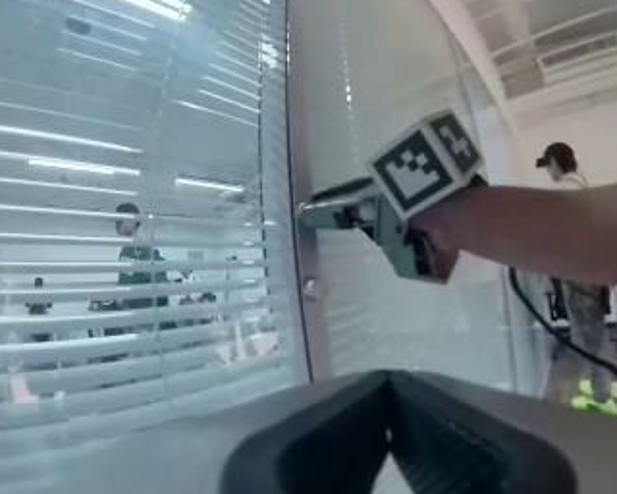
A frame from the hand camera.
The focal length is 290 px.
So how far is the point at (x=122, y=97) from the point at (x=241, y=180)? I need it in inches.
About 6.1 in apart.
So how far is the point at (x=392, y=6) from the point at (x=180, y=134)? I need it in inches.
About 34.1 in apart.
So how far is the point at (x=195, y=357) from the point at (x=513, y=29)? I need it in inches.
About 139.9 in apart.
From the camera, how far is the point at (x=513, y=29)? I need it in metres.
It's about 2.002 m away.
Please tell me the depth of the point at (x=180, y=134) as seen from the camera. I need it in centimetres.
30.0 cm, roughly.
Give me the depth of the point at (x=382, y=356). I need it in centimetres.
45.1 cm, roughly.
